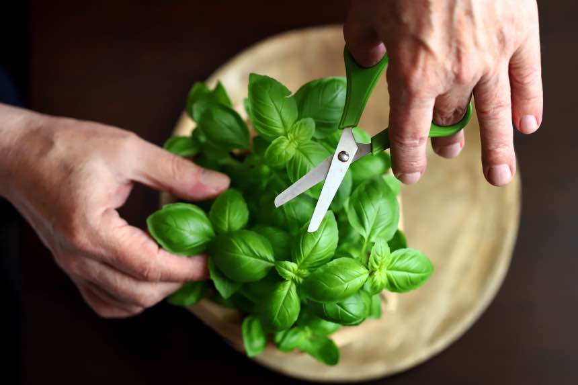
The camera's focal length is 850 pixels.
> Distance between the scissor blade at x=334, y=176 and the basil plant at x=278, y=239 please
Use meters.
Around 0.057 m, point to point.
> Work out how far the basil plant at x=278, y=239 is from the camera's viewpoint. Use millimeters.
Close to 554 mm.
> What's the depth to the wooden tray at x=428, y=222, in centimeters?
The wooden tray at x=428, y=222 sits about 73.8 cm away.
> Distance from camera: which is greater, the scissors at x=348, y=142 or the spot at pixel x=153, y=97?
The spot at pixel x=153, y=97 is the more distant one.
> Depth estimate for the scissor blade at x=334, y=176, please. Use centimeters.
53.6 cm from the camera.
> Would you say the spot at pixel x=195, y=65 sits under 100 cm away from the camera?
yes
